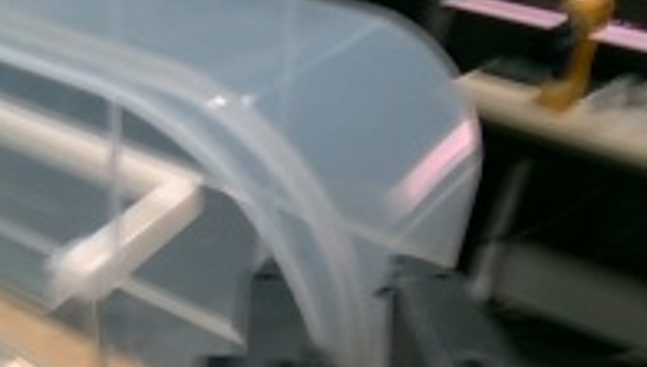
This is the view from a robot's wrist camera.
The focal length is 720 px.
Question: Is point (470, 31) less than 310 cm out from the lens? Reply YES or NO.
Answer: YES.

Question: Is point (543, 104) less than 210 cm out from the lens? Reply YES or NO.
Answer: YES.

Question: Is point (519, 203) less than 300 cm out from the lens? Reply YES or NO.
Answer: YES.

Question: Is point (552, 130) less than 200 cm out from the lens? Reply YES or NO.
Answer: YES.

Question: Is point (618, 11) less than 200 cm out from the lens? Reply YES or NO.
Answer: YES.

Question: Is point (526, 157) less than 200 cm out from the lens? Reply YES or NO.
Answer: YES.

